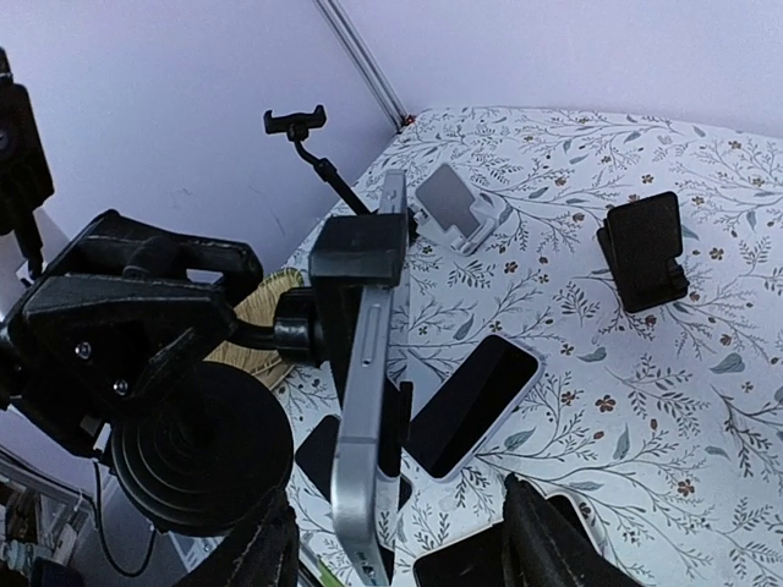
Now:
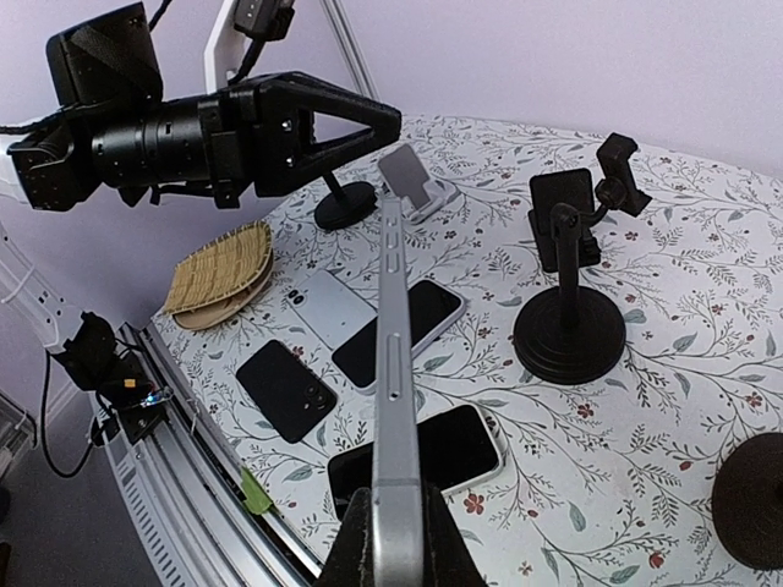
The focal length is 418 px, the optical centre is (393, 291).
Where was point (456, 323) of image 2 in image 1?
[535, 387]
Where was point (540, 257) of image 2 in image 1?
[619, 292]
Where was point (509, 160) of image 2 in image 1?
[560, 160]
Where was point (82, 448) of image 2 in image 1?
[145, 538]
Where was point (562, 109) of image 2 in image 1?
[608, 90]
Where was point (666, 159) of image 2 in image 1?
[735, 143]
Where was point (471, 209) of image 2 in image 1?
[529, 231]
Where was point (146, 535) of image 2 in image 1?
out of view
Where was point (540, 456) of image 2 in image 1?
[639, 544]
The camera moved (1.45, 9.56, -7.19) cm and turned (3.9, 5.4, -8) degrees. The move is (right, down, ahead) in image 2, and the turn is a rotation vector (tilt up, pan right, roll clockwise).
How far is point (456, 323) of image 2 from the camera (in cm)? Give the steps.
Match in image 1: (535, 387)
Lens distortion: too large to triangulate
Estimated depth: about 44.1 cm
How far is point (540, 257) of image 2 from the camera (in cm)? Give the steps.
Match in image 1: (619, 292)
Lens distortion: too large to triangulate
Estimated depth: about 46.3 cm
